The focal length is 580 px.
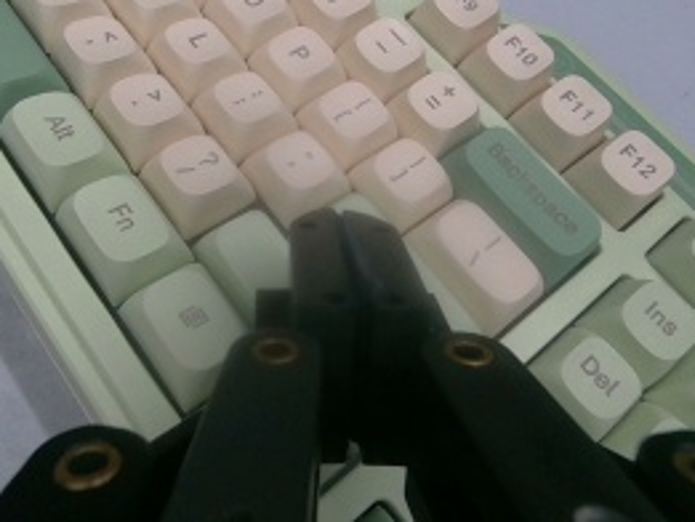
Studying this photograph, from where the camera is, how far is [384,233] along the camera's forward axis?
0.308 feet

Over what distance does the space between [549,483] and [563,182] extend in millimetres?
90

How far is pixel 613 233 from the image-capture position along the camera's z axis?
0.456 feet

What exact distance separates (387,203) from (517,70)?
2.00 inches

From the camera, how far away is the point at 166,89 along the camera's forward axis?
0.387 feet

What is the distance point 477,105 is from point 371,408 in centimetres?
8.3

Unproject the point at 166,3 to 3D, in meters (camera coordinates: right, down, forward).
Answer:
(-0.042, -0.059, 0.128)

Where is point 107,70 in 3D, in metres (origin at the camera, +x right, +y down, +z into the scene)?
(-0.050, -0.040, 0.116)

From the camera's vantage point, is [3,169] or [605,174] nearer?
[3,169]

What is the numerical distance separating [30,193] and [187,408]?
5.4cm

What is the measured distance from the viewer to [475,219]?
0.124 metres

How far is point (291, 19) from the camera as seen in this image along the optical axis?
137 millimetres

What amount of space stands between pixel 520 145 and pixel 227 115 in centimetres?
6.5

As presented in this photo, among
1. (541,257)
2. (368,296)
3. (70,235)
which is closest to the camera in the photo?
(368,296)

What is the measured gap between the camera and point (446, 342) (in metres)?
0.075

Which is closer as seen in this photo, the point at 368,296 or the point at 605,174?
the point at 368,296

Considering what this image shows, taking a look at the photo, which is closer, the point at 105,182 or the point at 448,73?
the point at 105,182

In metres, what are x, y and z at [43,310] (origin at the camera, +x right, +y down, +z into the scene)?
(-0.055, 0.009, 0.100)

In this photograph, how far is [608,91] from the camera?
16.1 cm

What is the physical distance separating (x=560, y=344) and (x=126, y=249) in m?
0.086

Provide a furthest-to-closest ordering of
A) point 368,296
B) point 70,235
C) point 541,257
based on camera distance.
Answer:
point 541,257 → point 70,235 → point 368,296

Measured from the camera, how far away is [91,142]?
0.108 metres

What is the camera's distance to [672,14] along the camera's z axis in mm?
252
